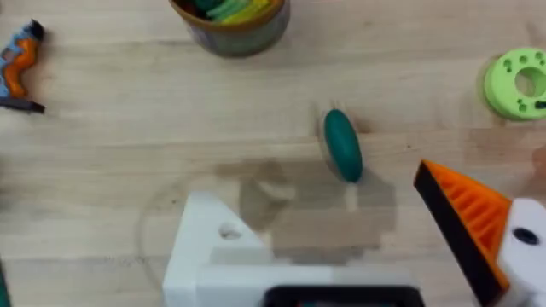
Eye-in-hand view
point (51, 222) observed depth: 38.5 cm
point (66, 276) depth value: 38.1 cm
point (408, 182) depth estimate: 38.2 cm
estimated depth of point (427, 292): 37.1 cm
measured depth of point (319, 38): 40.5 cm
